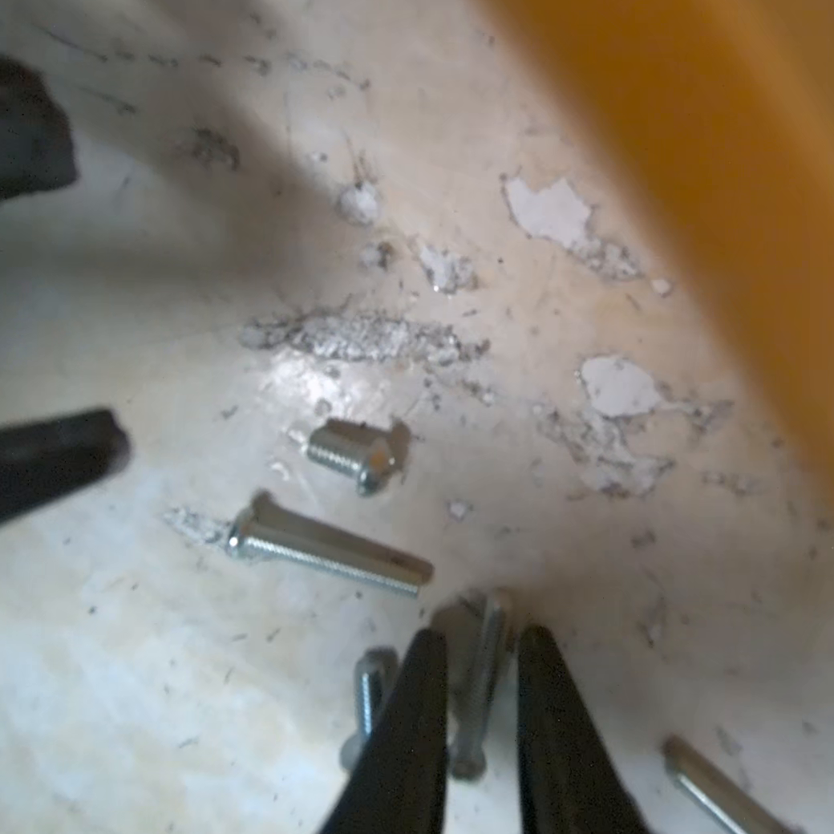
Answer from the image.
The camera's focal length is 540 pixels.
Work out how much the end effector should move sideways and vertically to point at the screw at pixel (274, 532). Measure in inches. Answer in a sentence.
The horizontal and vertical correction to target the screw at pixel (274, 532) is 1.2 inches to the left and 0.9 inches up.
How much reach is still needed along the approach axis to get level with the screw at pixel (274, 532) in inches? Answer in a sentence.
The axial distance from the jaws to the screw at pixel (274, 532) is 0.2 inches.
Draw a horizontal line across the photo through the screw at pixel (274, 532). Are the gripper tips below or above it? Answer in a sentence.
In the photo, the gripper tips are below the screw at pixel (274, 532).
